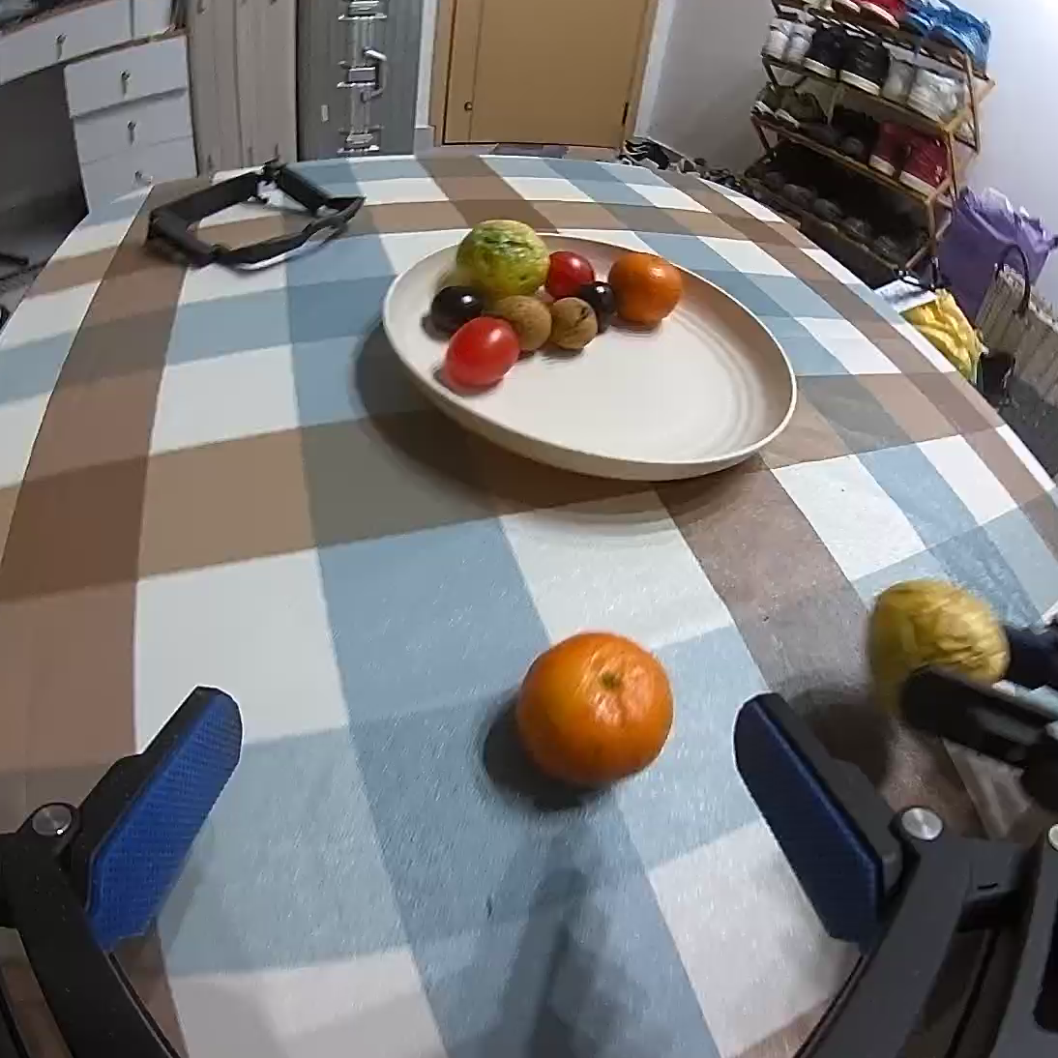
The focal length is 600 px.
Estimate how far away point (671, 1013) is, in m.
0.111
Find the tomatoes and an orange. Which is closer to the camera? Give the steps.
Tomatoes: at (481, 351), depth ≈ 24.3 cm
Orange: at (592, 707), depth ≈ 13.7 cm
Compare the depths: 13.7 < 24.3
Closer to the camera: orange
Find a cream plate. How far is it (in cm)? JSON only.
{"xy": [697, 417], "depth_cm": 26.3}
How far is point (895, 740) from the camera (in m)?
0.167
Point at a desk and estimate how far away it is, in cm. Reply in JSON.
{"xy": [231, 496], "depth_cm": 20.9}
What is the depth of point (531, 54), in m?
1.874
